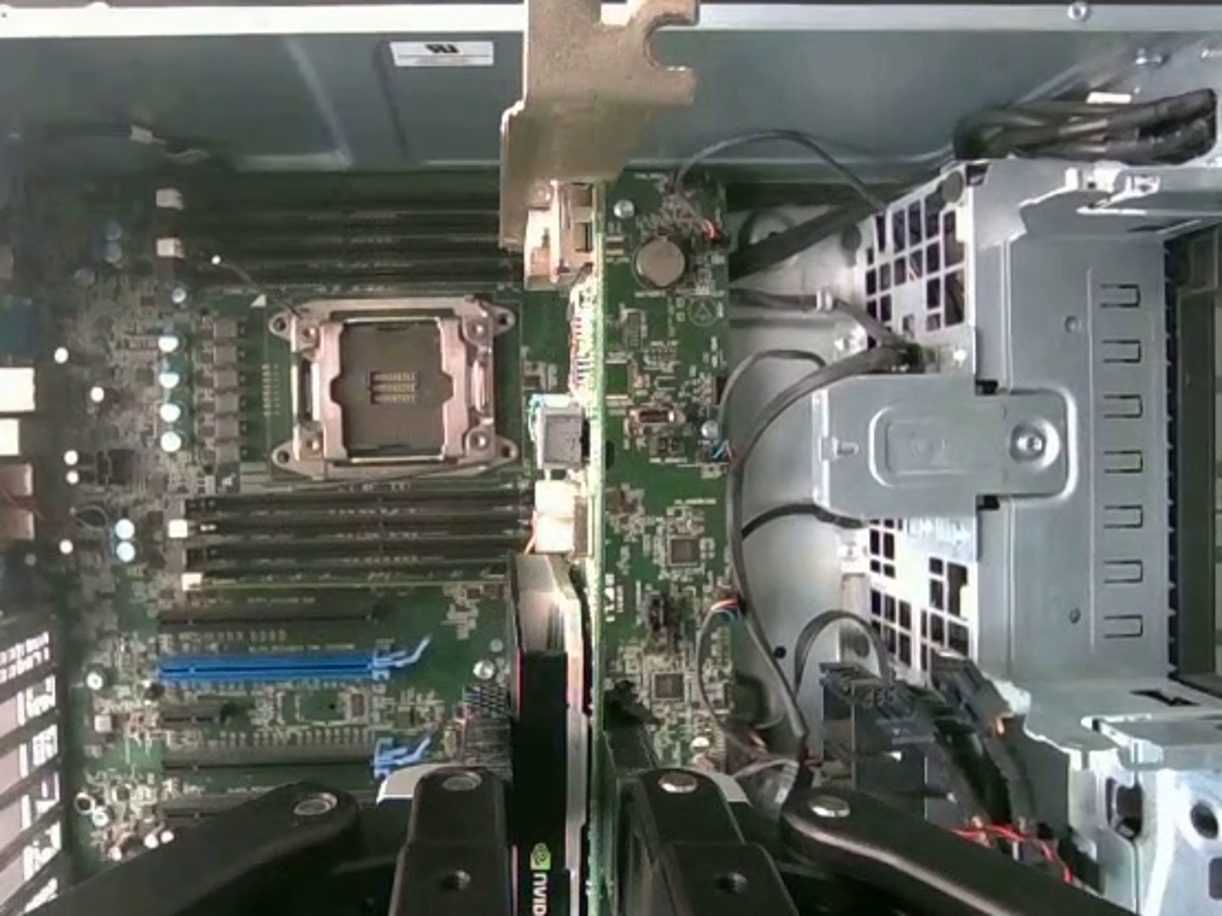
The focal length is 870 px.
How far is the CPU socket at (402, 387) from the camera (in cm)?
36.0
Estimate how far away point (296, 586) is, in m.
0.362
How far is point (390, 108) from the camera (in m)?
0.301
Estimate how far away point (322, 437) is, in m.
0.362
